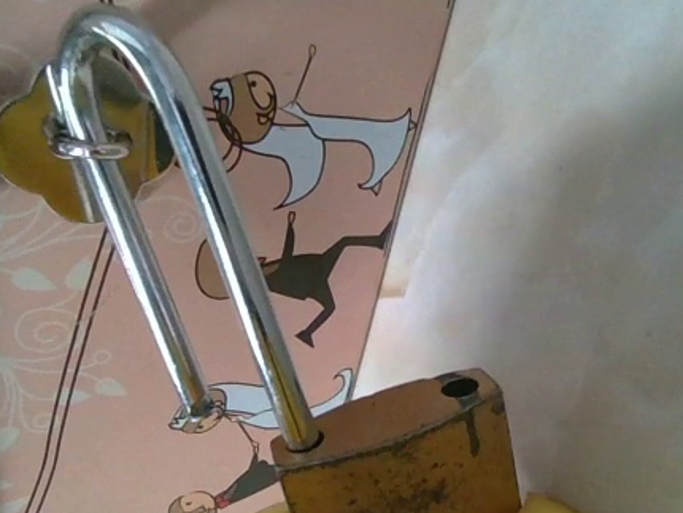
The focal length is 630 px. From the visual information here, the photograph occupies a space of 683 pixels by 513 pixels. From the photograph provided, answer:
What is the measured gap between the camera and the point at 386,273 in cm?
12.5

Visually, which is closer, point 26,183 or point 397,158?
point 26,183

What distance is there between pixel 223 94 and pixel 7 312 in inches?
2.07

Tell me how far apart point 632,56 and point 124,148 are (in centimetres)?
6.9

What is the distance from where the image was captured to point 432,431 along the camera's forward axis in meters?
0.074

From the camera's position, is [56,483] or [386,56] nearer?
[386,56]

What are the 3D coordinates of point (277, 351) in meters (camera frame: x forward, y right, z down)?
(0.077, -0.008, 0.012)

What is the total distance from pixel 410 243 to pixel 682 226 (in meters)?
0.054

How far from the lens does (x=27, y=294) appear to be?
110 mm

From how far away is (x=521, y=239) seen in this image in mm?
95

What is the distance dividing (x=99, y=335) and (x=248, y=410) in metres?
0.036

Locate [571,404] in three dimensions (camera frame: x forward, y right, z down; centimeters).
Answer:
(8.7, 3.3, 2.1)

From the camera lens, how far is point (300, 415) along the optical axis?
0.257 feet

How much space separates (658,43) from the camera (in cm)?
7.4

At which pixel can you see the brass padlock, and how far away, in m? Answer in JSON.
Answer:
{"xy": [409, 497], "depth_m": 0.074}

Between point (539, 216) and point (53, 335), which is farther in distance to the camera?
point (53, 335)

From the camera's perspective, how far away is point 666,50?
0.241ft

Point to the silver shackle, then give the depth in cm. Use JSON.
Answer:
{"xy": [226, 210], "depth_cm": 7.5}

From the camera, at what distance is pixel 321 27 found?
0.102 meters
